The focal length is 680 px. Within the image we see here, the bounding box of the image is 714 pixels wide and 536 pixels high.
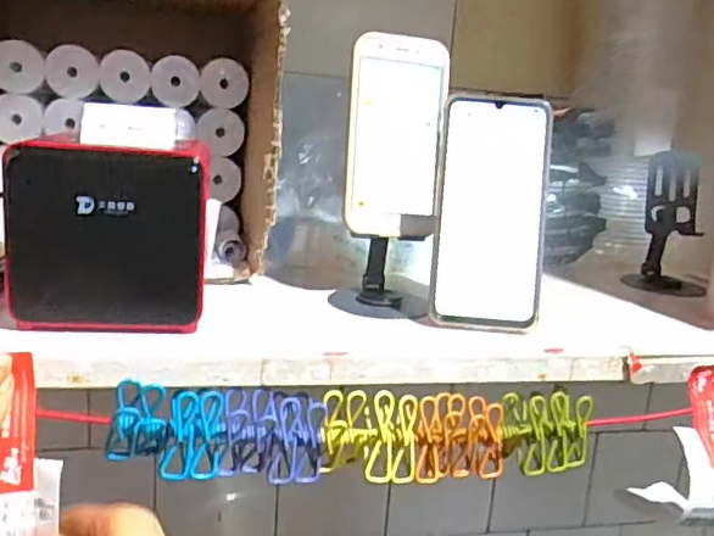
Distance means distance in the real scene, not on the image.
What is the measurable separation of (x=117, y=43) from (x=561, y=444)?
0.500 m

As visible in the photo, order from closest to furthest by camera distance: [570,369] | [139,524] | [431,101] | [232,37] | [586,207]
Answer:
[139,524]
[570,369]
[431,101]
[232,37]
[586,207]

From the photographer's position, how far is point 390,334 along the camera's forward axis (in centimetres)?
47.2

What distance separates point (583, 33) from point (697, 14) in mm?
120

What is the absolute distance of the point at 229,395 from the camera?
41.1cm

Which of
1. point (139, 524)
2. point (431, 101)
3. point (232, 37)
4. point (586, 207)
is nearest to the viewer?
point (139, 524)

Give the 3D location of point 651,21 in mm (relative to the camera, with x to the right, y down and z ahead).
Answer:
(314, -264, 727)

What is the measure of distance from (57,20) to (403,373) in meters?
0.434

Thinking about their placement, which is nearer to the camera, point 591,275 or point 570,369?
point 570,369

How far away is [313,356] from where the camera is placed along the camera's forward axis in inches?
16.54

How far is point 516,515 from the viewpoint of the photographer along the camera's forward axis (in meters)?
0.992

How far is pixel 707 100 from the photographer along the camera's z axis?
725 mm

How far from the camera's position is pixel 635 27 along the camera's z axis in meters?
0.733

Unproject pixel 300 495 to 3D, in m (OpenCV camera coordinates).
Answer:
(-0.076, 0.306, 0.916)

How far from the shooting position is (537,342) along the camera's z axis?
47.7 cm

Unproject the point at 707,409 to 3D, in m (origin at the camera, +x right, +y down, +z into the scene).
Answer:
(0.249, 0.101, 0.483)

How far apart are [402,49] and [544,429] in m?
0.297

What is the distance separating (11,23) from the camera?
0.581m

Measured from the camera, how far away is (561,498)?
1005 mm

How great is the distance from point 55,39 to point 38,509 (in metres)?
0.411

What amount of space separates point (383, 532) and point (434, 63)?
678 mm

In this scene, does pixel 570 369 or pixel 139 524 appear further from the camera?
pixel 570 369

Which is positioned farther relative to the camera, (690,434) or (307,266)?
(307,266)
